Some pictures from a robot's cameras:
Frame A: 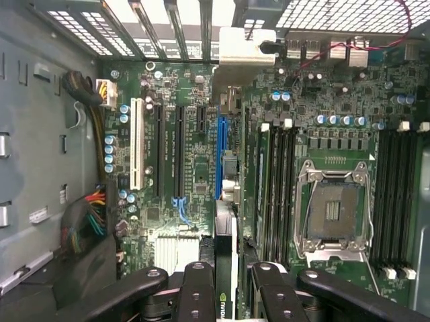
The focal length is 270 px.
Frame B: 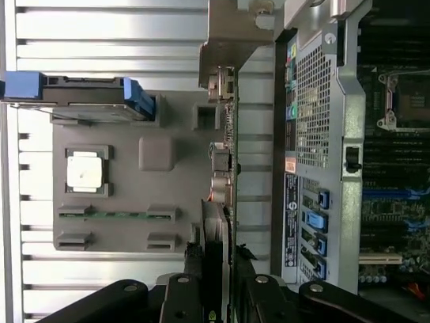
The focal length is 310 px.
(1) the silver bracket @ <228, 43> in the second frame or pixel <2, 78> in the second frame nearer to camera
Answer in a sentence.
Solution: Between pixel <2, 78> in the second frame and the silver bracket @ <228, 43> in the second frame, the nearer to the camera turns out to be the silver bracket @ <228, 43> in the second frame.
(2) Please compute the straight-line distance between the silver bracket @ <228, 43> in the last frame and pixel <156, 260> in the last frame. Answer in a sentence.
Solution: The straight-line distance between the silver bracket @ <228, 43> in the last frame and pixel <156, 260> in the last frame is 13.9in.
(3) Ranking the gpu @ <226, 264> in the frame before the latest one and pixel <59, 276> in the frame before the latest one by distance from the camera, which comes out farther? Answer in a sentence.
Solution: Between the gpu @ <226, 264> in the frame before the latest one and pixel <59, 276> in the frame before the latest one, the more distant from the lens is pixel <59, 276> in the frame before the latest one.
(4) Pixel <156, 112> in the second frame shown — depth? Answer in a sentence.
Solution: Pixel <156, 112> in the second frame shown appears at a camera distance of 14.0in.
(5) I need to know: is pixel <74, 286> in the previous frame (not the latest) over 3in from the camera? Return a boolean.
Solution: True
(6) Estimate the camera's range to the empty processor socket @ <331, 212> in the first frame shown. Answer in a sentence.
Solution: The empty processor socket @ <331, 212> in the first frame shown has a depth from the camera of 10.6in.
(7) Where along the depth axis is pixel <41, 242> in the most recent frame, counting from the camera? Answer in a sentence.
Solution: In camera coordinates, pixel <41, 242> in the most recent frame has a depth of 15.9in.
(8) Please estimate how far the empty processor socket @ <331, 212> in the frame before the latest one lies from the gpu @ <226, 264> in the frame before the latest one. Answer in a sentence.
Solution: The Euclidean distance from the empty processor socket @ <331, 212> in the frame before the latest one to the gpu @ <226, 264> in the frame before the latest one measures 7.2in.
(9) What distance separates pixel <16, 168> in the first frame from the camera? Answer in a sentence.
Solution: From where the picture was taken, pixel <16, 168> in the first frame is about 6.0in away.
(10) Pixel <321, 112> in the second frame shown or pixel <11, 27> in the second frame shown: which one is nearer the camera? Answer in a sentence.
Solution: Pixel <321, 112> in the second frame shown and pixel <11, 27> in the second frame shown differ in depth, and the closer of them is pixel <321, 112> in the second frame shown.
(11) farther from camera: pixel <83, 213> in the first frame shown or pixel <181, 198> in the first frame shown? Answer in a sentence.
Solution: Comparing pixel <181, 198> in the first frame shown and pixel <83, 213> in the first frame shown, the more distant object is pixel <181, 198> in the first frame shown.
